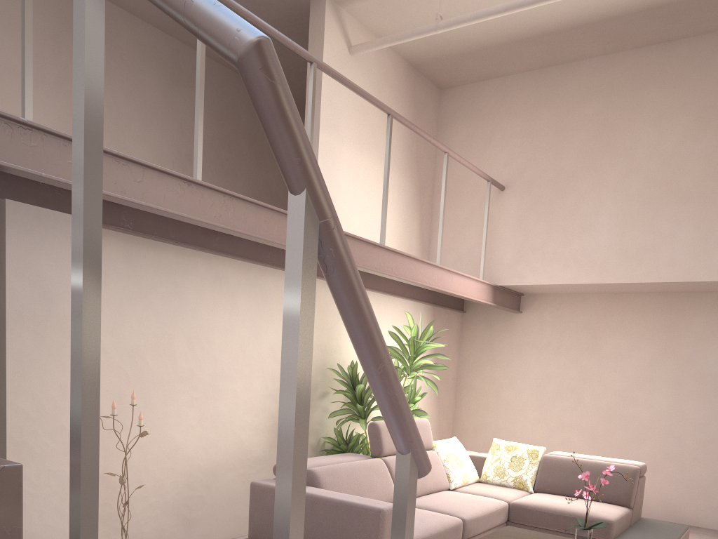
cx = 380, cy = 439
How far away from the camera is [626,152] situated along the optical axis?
569 centimetres

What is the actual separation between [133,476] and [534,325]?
4.63m

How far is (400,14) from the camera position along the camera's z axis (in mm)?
5285

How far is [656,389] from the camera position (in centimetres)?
630

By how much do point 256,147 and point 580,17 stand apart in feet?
11.3

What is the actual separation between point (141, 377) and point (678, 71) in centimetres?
509

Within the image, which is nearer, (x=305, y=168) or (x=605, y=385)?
(x=305, y=168)

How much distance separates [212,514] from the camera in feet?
15.0

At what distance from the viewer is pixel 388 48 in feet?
19.1

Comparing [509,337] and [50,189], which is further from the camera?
[509,337]

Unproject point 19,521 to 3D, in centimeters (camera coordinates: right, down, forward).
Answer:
(-65, 15, 114)

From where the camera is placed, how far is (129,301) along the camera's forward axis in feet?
12.6

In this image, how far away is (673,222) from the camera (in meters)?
5.51

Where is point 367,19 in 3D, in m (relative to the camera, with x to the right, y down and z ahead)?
(-0.11, -3.56, 5.39)

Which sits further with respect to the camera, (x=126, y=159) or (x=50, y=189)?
(x=50, y=189)

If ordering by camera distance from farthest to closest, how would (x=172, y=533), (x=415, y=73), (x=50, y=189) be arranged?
(x=415, y=73), (x=172, y=533), (x=50, y=189)

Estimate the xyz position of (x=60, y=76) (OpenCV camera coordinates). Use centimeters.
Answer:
(-257, -292, 511)

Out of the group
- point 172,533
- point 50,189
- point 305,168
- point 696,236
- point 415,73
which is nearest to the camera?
point 305,168

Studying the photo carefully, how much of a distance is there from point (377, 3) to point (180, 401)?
3642 millimetres

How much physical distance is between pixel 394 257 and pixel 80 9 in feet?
13.4

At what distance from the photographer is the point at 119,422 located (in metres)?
3.87

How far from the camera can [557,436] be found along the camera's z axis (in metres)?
6.88

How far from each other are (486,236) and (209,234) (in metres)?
2.94
